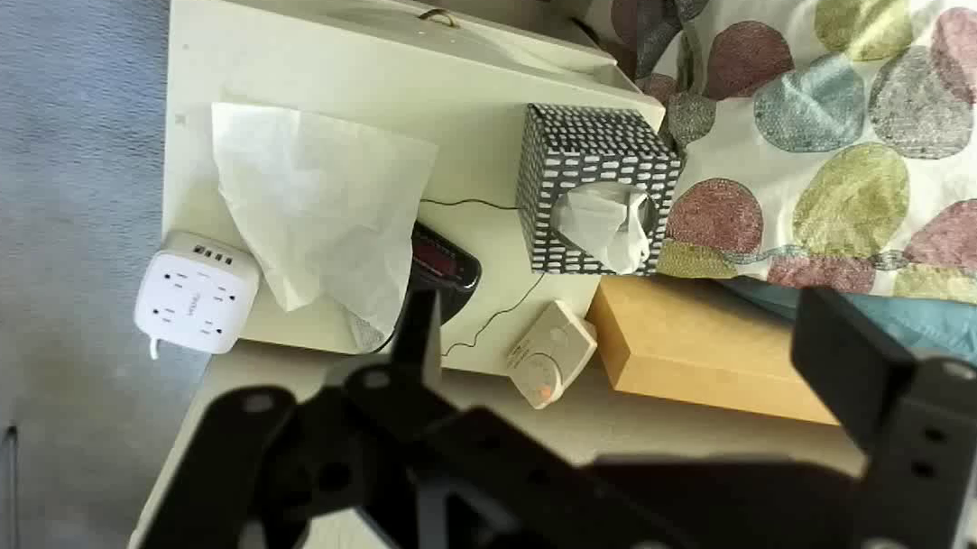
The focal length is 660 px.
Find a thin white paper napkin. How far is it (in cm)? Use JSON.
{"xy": [320, 202], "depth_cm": 65.1}
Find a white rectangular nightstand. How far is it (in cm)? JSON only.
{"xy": [470, 148], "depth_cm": 64.9}
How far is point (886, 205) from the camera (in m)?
0.73
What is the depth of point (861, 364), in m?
0.13
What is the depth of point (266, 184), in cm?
64.9
